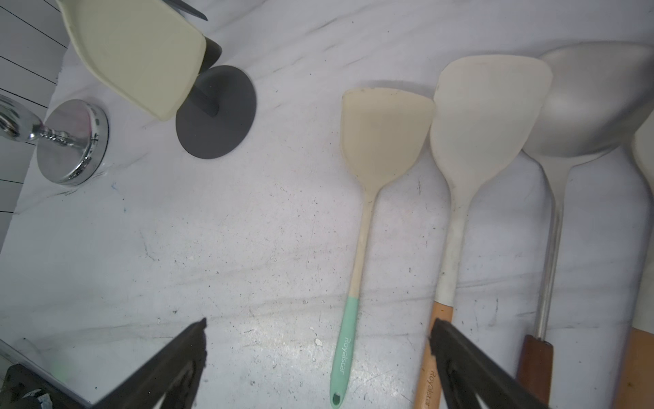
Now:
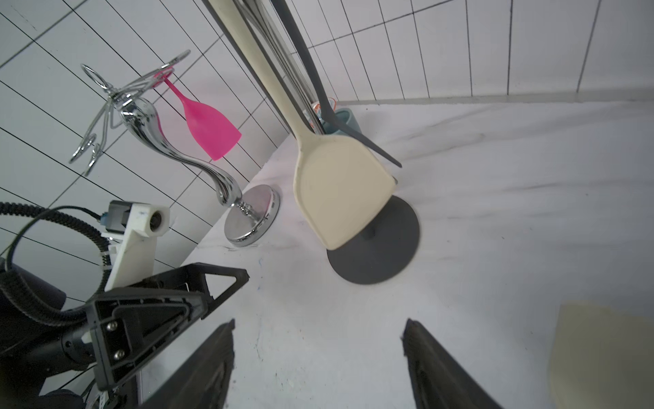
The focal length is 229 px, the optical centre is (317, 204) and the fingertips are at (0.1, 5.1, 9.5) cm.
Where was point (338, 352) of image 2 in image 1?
[218, 214]
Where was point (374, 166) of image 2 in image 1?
[171, 15]
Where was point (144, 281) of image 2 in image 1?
out of view
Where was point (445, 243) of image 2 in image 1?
[275, 93]
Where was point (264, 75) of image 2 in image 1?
out of view
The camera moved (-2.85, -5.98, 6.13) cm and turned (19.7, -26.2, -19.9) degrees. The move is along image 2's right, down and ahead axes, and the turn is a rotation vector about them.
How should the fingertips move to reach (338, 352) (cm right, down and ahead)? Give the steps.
Same point in image 1: (218, 214)
Lens distortion: small, but non-square pixels can throw off triangulation
Depth ≈ 27.3 cm
Right of the camera ≈ 2.5 cm
Down from the camera ≈ 16.5 cm
From the fingertips = (right, down, depth) - fingertips = (2.5, 16.5, 27.3) - (0.1, 5.1, 9.5) = (2.4, 11.4, 17.8) cm
If I closed now, would that point be between the fingertips? no
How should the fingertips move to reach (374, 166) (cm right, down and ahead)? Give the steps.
Same point in image 1: (171, 15)
Lens distortion: small, but non-square pixels can throw off triangulation
Depth ≈ 22.7 cm
Right of the camera ≈ 5.7 cm
Down from the camera ≈ -3.5 cm
From the fingertips = (right, down, depth) - fingertips = (5.7, -3.5, 22.7) - (0.1, 5.1, 9.5) = (5.6, -8.6, 13.2) cm
If I closed now, would that point be between the fingertips? no
